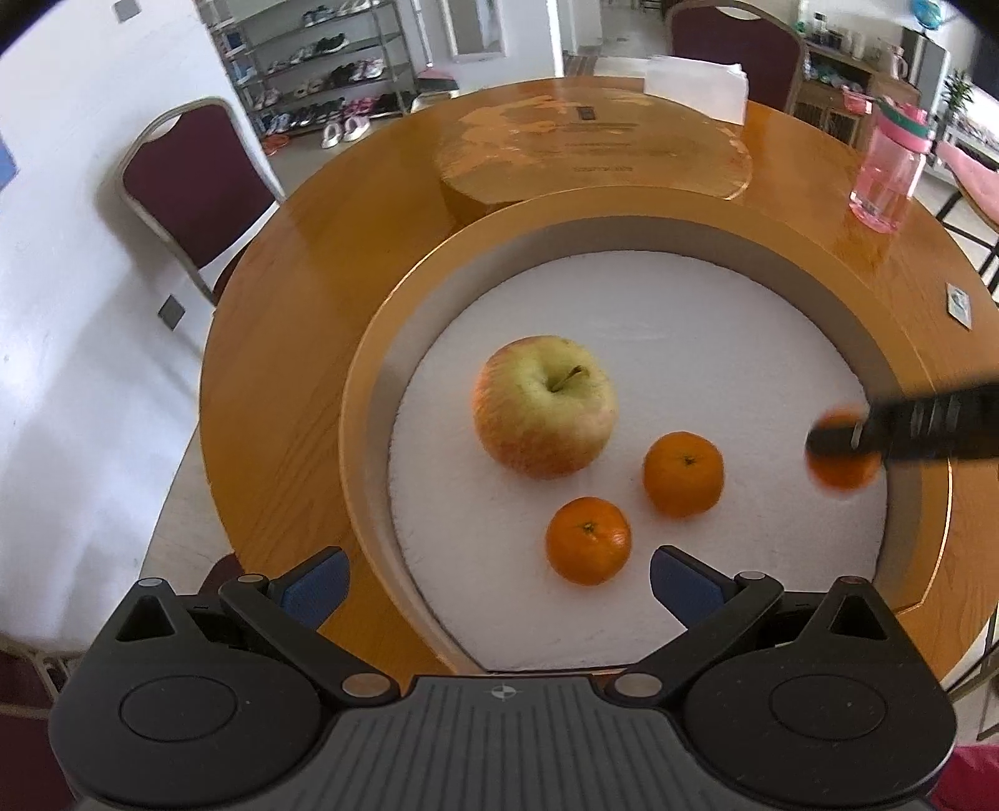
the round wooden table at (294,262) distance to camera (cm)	45.7
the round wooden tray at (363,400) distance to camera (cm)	26.5
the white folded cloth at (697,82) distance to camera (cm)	49.4
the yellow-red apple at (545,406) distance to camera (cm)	22.6
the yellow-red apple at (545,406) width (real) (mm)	74
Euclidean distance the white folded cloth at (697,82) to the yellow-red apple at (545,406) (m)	0.633
